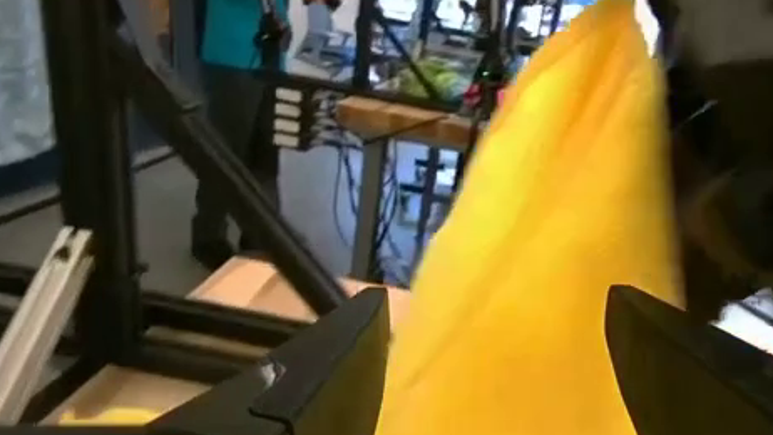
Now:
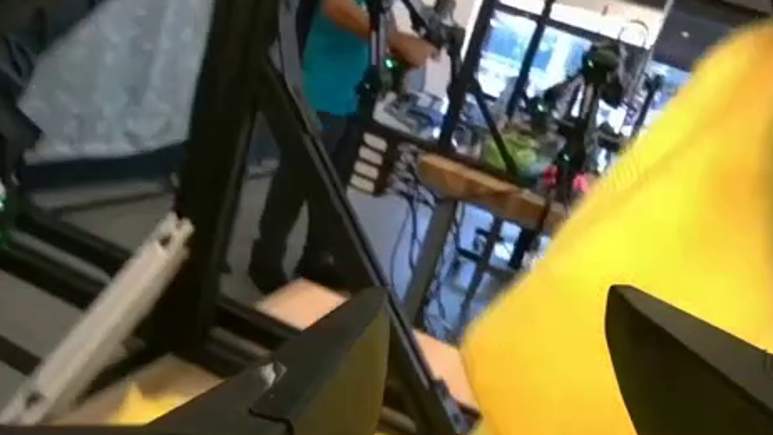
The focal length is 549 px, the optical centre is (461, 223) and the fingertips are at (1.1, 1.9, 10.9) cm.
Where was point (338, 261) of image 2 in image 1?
[251, 238]
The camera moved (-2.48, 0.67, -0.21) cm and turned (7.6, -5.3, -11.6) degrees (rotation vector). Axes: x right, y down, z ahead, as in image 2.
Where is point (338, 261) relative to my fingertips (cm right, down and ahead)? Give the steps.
Same point in image 1: (251, 238)
Lens distortion: small
With the camera's turn undone = (251, 238) rotated by (-7.6, 5.3, 11.6) degrees = (300, 273)
Shift in x = 300 - 338 = -38 px
Pixels from centre = 300 - 461 = -161 px
Depth = (focal length * move right - pixels from centre * move ahead) / shift = (549 * (-2.48) - (-161) * (-0.21)) / (-38) = (-1361.52 - 33.81) / (-38) = -1395.33 / (-38) = 36.7 cm
Right of the camera = (x - centre x) * depth / focal length = (338 - 461) * 36.7 / 549 = -8.2 cm
Down from the camera = (y - centre y) * depth / focal length = (261 - 223) * 36.7 / 549 = 2.5 cm
From the fingertips = (right, down, depth) - fingertips = (-8.2, 2.5, 36.7) - (1.1, 1.9, 10.9) = (-9.3, 0.6, 25.8) cm
Between the fingers? no
